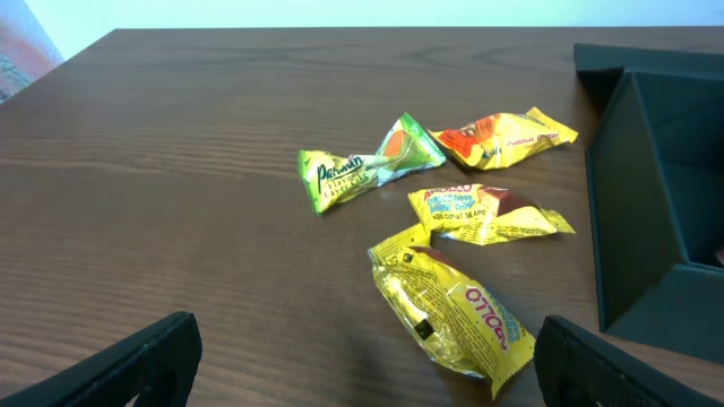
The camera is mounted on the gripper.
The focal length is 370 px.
Q1. Give the along-axis distance from the fingertip plane to the green packet located at column 337, row 176.
A1. Approximately 8.0 inches.

Q2. For the next grasp on the Apollo packet located at column 501, row 139, shift left or shift right?
A2. Right.

Q3. Estimate the left/right move needed to align the gripper with the yellow packet located at column 471, row 335.
A3. Right by 2.3 inches.

Q4. In the wrist cam view, is the yellow packet located at column 471, row 335 up or down from where the gripper points, and by how much?
A4. Down by 3.1 inches.

